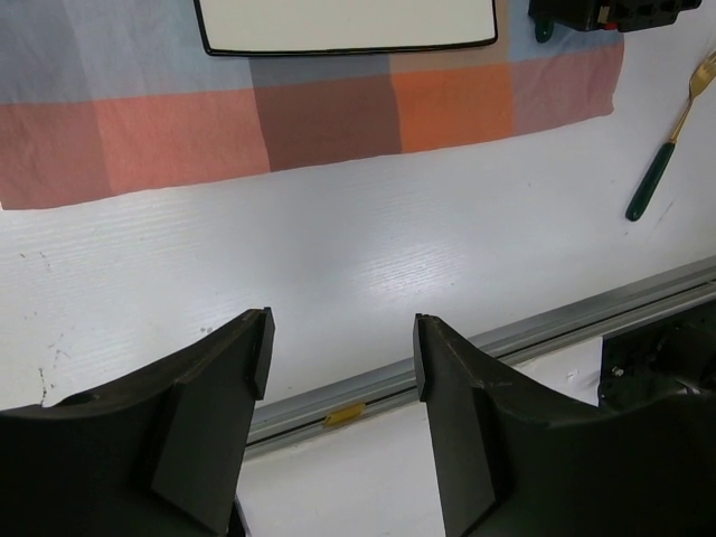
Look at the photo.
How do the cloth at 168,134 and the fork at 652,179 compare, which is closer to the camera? The cloth.
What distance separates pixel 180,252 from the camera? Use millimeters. 325 mm.
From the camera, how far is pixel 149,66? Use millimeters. 281 mm.
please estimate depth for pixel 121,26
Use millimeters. 270 mm.
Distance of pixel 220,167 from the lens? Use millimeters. 311 mm.
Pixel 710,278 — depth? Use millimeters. 529 mm.
